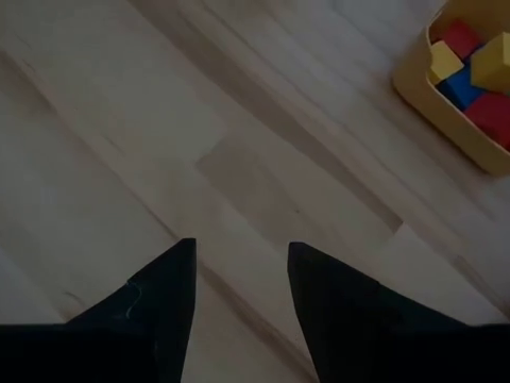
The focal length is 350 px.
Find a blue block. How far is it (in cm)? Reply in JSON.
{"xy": [457, 89], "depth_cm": 27.8}
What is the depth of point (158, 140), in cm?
27.3
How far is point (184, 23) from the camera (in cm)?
30.3
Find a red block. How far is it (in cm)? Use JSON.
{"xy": [494, 112], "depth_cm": 27.0}
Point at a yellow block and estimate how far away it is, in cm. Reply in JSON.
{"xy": [506, 64], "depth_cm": 25.4}
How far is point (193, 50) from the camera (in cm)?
29.7
